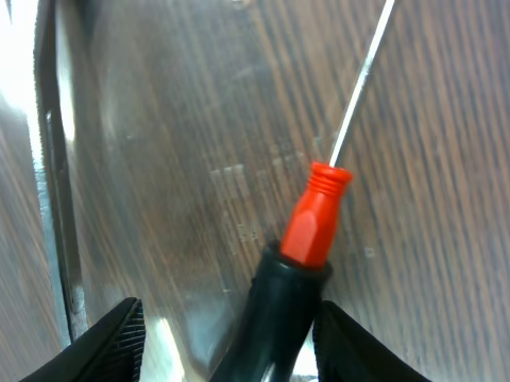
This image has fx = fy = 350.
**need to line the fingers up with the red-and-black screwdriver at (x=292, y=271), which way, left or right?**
right

